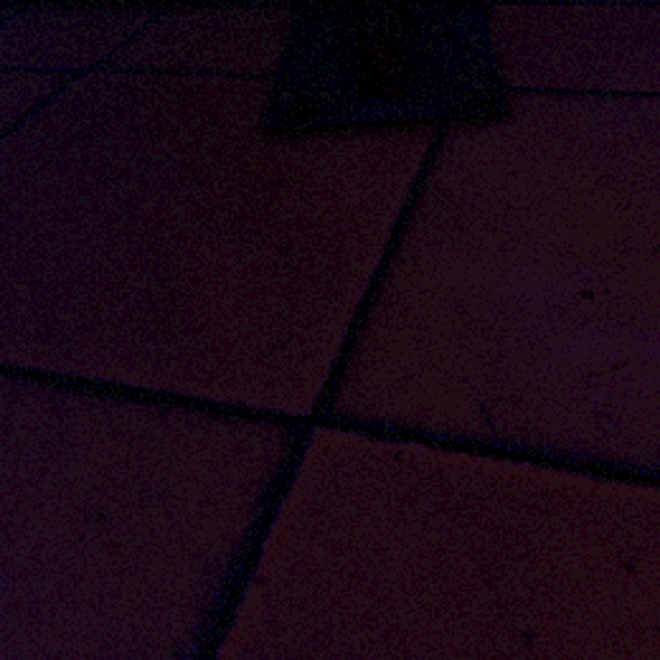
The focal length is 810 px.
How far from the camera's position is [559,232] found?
1201 mm

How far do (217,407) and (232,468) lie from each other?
97mm

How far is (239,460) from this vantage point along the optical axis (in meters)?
0.97

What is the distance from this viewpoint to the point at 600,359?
39.8 inches

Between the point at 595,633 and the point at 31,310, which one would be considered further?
the point at 31,310

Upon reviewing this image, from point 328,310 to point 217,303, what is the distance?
0.17 m

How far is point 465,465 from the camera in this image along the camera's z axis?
928mm

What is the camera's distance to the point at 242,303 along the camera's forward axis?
1.17m

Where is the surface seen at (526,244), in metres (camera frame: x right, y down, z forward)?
(0.29, -0.13, 1.19)

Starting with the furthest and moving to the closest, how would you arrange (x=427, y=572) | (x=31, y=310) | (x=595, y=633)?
(x=31, y=310) > (x=427, y=572) > (x=595, y=633)

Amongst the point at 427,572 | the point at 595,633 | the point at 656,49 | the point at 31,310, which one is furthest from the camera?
the point at 656,49

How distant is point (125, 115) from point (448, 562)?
1.19 m

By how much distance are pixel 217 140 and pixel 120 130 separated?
8.8 inches

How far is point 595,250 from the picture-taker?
1.16 m

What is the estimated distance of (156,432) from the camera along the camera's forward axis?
1.02 m

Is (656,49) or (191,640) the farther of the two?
(656,49)

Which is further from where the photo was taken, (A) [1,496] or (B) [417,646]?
(A) [1,496]

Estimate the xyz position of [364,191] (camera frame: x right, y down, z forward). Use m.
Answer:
(0.06, -0.24, 1.34)

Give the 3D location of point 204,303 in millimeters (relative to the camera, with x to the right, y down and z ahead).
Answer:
(-180, -49, 1186)

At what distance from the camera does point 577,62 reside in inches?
62.9

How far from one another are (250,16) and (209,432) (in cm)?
136

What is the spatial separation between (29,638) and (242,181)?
0.80m

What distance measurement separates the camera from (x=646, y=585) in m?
0.81
